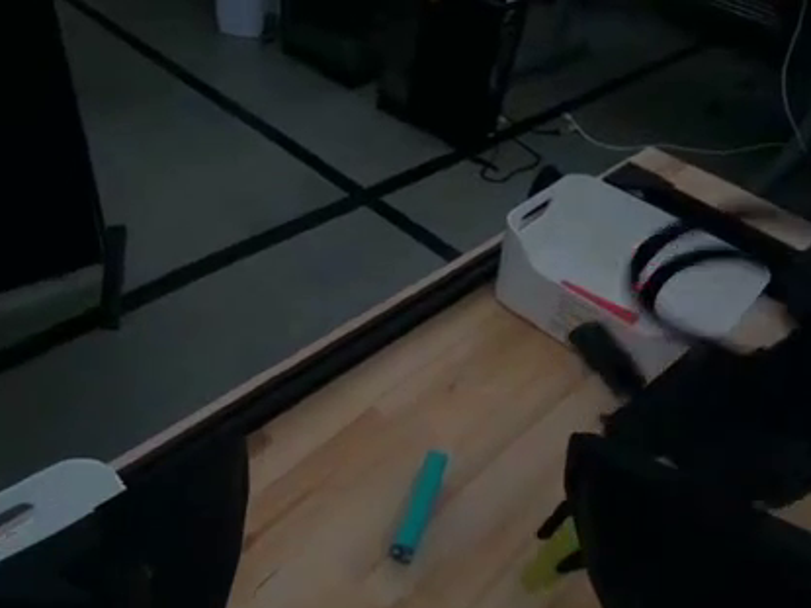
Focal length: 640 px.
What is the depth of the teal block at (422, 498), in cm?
42.8
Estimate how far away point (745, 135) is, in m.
2.75
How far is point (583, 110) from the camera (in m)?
2.80
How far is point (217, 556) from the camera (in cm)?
8.8
